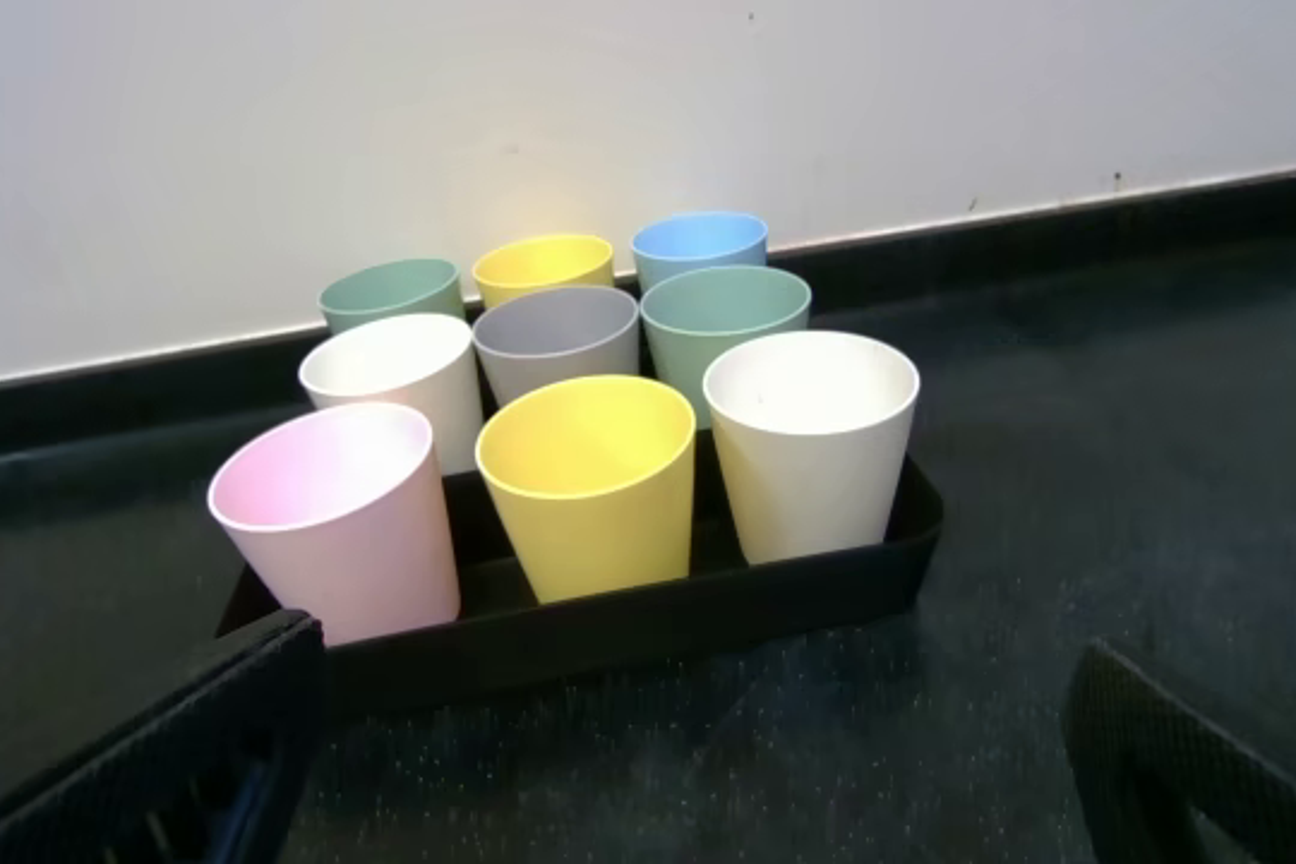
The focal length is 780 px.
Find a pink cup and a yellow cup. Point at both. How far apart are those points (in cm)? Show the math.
Pink cup: at (291, 483), depth ≈ 30.7 cm
Yellow cup: at (584, 447), depth ≈ 31.9 cm
Difference in the image plane ≈ 11.6 cm
Depth difference = 31.9 − 30.7 = 1.2 cm
Distance = √(difference in the image plane² + depth difference²) = √(11.6² + 1.2²) = 11.7 cm
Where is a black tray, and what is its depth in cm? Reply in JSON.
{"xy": [514, 644], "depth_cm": 27.7}
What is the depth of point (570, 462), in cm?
32.0
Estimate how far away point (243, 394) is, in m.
0.52
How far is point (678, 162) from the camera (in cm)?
49.8
